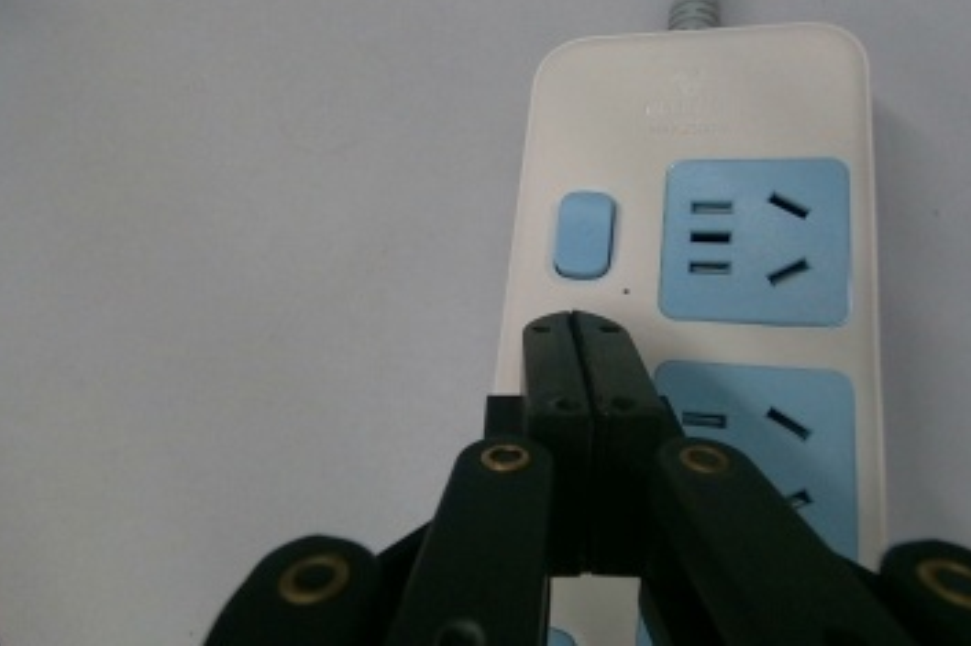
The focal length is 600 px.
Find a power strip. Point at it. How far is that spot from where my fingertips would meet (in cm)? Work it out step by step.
Where the fingertips would meet: pixel (555, 350), depth ≈ 11.2 cm
Power strip: pixel (691, 235), depth ≈ 11.8 cm
Forward = object depth - fingertip depth = 11.8 - 11.2 = 0.6 cm
Right of the fingertips ≈ 2.7 cm
Down from the fingertips ≈ -2.2 cm
Straight-line distance = sqrt(forward^2 + right^2 + down^2) = sqrt(0.6^2 + 2.7^2 + (-2.2)^2) = 3.5 cm
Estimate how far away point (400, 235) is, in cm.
16.9
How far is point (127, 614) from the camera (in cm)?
16.0
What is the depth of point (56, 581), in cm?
16.8
